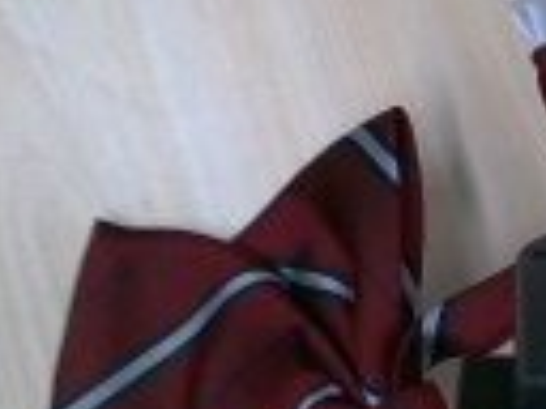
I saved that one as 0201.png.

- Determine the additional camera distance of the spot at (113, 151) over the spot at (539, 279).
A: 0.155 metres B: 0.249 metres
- A: 0.155 metres
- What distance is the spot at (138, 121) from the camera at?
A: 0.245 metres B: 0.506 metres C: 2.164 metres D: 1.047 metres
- A: 0.245 metres
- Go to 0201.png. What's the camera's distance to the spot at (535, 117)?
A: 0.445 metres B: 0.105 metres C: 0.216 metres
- C: 0.216 metres
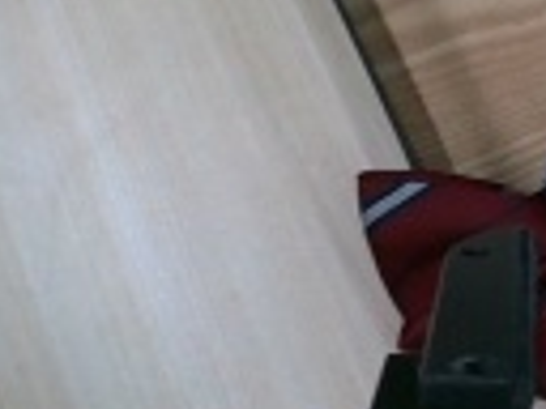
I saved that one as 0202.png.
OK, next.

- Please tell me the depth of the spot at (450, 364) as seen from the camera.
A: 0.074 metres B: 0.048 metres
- A: 0.074 metres
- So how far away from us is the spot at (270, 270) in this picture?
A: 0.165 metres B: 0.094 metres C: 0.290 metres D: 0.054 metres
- C: 0.290 metres
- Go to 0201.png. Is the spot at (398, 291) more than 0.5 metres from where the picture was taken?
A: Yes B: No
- B: No
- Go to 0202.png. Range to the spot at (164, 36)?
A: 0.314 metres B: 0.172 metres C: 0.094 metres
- A: 0.314 metres
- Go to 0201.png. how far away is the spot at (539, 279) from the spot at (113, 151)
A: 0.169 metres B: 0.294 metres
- A: 0.169 metres
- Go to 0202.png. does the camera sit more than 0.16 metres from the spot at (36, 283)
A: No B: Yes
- B: Yes
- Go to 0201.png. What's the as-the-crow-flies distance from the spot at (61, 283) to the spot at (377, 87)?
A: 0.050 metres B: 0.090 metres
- B: 0.090 metres
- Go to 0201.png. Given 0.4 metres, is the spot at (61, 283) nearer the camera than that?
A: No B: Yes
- B: Yes
